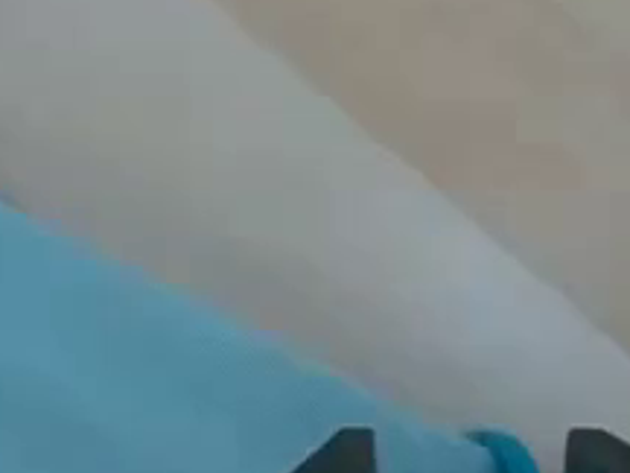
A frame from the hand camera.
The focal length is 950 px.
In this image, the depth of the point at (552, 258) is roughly 0.13 m.
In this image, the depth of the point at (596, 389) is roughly 0.13 m.
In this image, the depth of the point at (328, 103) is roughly 0.14 m.
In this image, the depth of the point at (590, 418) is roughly 0.13 m.
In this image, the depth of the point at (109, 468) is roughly 0.13 m.
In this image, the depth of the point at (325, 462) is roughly 0.09 m.
